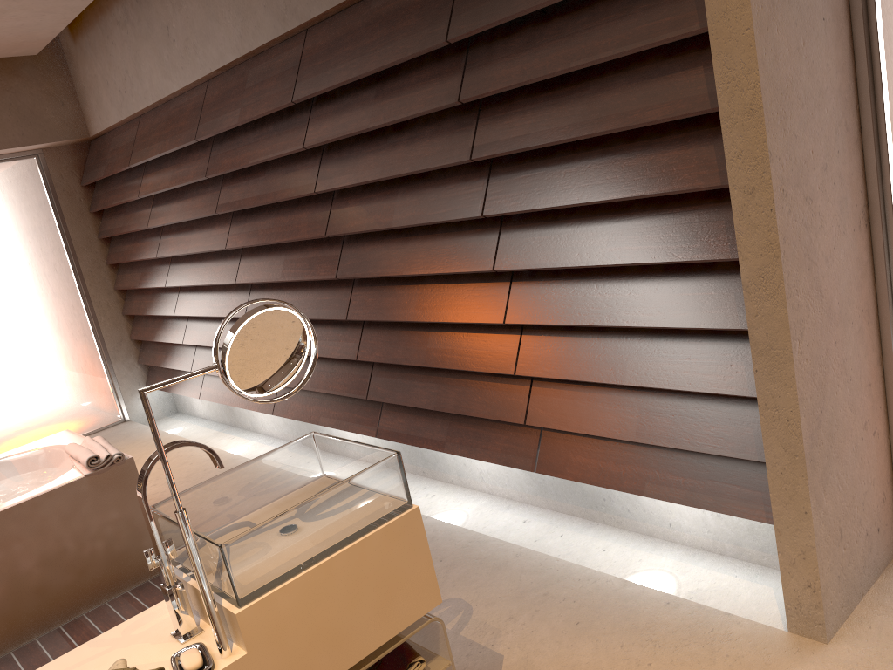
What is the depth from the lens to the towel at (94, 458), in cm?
310.6
